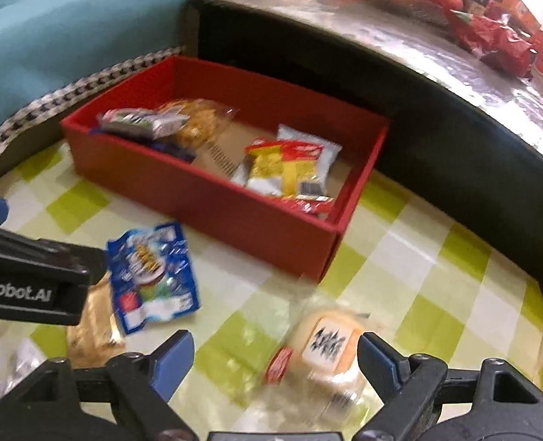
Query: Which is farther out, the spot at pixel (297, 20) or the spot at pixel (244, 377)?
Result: the spot at pixel (297, 20)
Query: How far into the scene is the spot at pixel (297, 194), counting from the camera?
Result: 27.9 centimeters
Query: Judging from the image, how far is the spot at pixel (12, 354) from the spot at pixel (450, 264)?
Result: 40.1 centimeters
